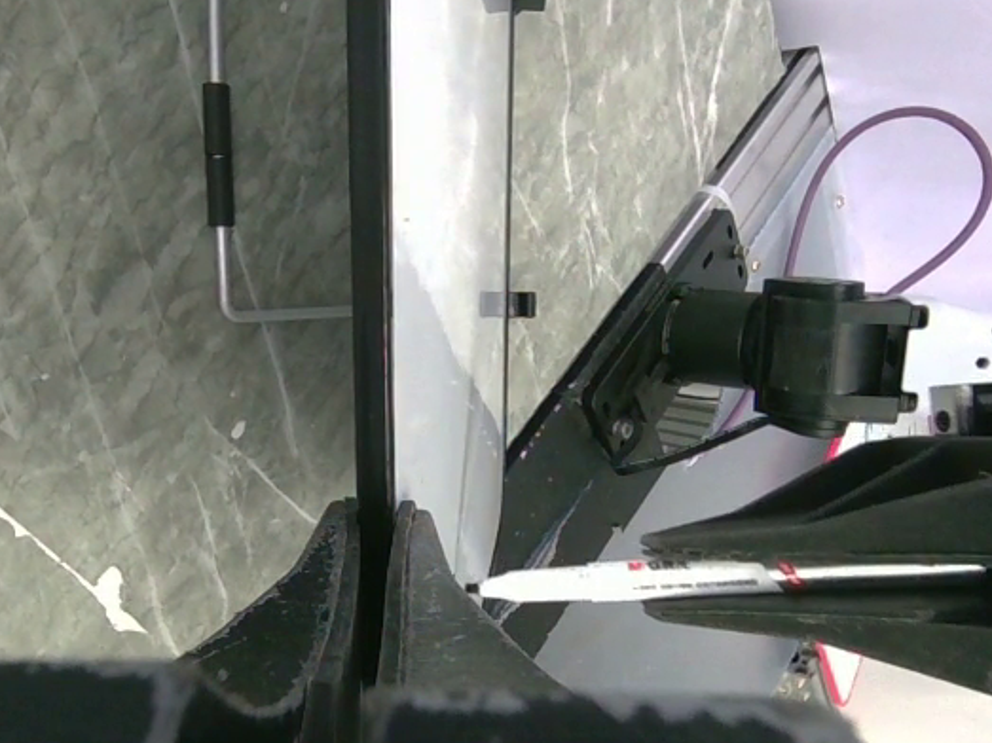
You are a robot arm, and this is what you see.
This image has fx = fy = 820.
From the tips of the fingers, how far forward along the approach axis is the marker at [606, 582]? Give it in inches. The marker at [606, 582] is 0.8 in ahead.
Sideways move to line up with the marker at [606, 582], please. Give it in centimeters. Best guess: 5.2 cm right.
